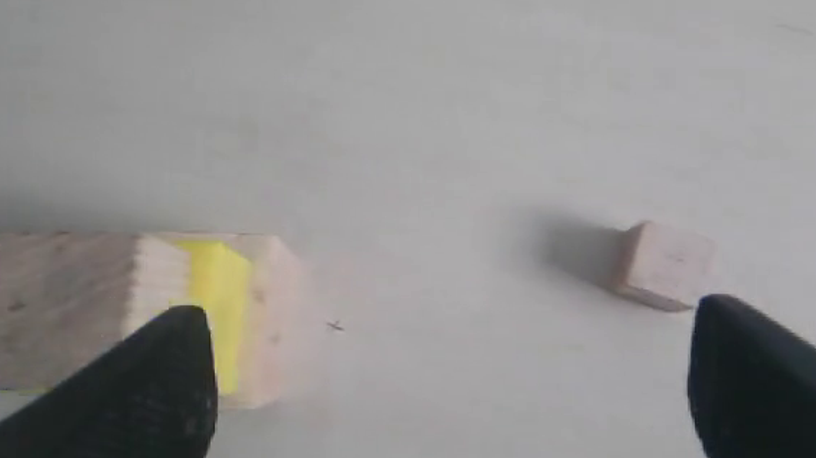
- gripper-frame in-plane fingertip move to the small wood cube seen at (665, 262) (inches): right by 4.8 / down by 4.6
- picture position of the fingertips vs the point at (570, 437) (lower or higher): higher
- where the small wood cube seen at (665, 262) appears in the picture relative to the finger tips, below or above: above
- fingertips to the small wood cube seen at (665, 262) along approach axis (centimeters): 23.9
